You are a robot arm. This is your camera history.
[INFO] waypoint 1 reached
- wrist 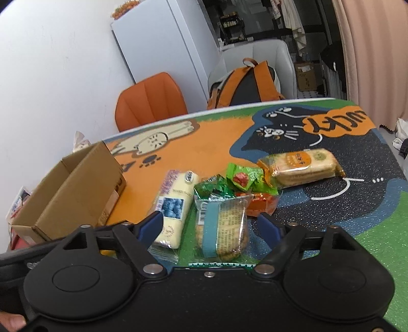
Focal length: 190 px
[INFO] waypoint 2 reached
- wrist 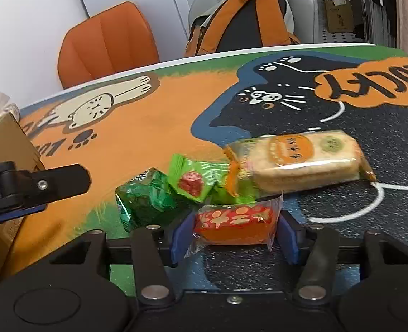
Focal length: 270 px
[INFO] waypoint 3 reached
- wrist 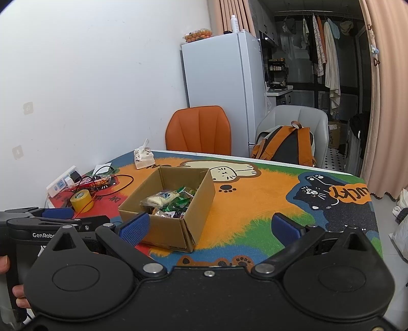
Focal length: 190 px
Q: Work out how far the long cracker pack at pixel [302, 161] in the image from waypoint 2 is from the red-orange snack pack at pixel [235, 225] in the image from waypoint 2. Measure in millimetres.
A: Somewhere around 66 millimetres.
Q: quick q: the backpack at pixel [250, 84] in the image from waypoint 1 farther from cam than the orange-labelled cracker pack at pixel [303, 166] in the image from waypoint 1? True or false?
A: True
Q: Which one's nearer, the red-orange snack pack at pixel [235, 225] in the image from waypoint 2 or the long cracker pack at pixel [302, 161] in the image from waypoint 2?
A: The red-orange snack pack, by the look of it.
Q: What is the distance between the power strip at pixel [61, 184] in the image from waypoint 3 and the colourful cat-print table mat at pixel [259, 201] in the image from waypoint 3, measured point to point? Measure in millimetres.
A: That's roughly 836 millimetres.
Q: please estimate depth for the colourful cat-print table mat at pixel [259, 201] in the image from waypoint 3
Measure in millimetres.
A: 505 millimetres from the camera.
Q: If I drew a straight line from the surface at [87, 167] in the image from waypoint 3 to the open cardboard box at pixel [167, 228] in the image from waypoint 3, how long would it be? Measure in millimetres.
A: Around 793 millimetres.
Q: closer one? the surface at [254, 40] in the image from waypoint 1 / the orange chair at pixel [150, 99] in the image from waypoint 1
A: Pretty sure it's the orange chair at pixel [150, 99] in the image from waypoint 1.
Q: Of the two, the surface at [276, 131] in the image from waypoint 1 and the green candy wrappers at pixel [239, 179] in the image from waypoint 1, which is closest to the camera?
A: The closer one is the green candy wrappers at pixel [239, 179] in the image from waypoint 1.
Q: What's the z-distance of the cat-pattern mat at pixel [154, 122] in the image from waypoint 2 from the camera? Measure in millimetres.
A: 324 millimetres or so.
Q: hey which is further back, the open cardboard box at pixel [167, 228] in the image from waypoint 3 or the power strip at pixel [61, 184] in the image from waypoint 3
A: The power strip, it's more distant.
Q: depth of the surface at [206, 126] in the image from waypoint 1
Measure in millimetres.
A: 452 millimetres, roughly.
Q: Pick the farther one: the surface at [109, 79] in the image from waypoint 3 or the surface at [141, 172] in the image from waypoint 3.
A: Looks like the surface at [109, 79] in the image from waypoint 3.
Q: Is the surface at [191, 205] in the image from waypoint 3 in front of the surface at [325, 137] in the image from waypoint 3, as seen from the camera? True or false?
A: True
